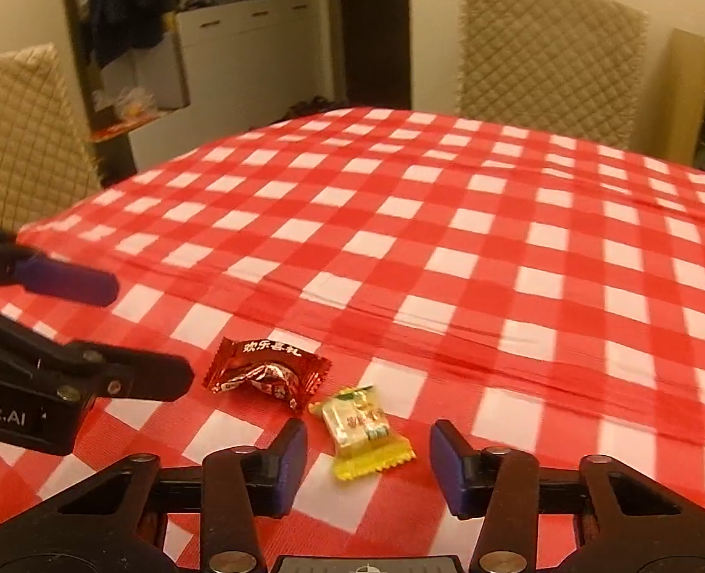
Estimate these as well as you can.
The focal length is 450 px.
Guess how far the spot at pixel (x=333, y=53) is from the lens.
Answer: Around 2862 mm
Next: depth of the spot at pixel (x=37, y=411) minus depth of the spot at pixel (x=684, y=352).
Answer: Around -107 mm
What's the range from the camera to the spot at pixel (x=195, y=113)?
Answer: Around 2109 mm
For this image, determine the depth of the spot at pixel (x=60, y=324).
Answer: Around 251 mm
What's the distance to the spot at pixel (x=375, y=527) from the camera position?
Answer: Around 148 mm
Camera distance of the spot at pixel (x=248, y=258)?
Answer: Around 288 mm
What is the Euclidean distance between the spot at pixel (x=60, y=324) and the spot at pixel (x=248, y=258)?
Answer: Around 131 mm
